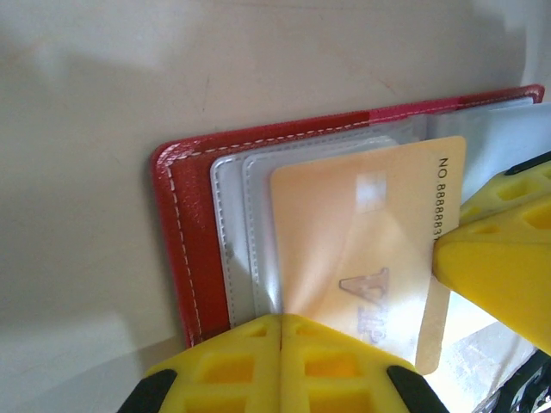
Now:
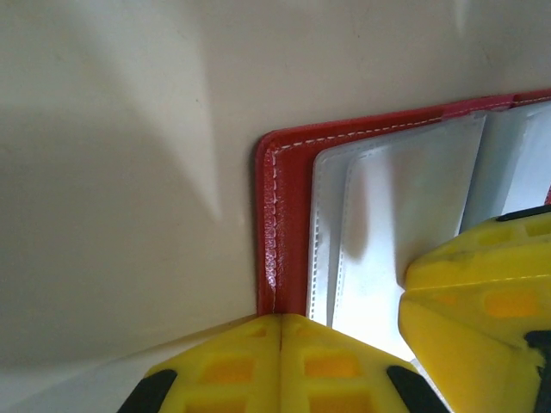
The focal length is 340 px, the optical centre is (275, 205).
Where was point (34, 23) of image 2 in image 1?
out of view
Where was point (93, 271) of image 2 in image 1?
out of view
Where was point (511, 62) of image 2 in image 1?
[426, 91]
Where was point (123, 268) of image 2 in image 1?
out of view
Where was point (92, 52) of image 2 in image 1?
out of view
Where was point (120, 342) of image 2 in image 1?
out of view
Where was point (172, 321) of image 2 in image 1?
out of view
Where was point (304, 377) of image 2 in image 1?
on the gripper
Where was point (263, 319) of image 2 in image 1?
on the gripper
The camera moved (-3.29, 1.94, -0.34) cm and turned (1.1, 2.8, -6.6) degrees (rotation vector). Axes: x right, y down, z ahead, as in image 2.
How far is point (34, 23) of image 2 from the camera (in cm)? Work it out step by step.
Same point in image 1: out of view, so can't triangulate
Estimated depth: about 4.4 cm
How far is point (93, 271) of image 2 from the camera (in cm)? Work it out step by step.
Same point in image 1: out of view, so can't triangulate
Estimated depth: about 6.1 cm
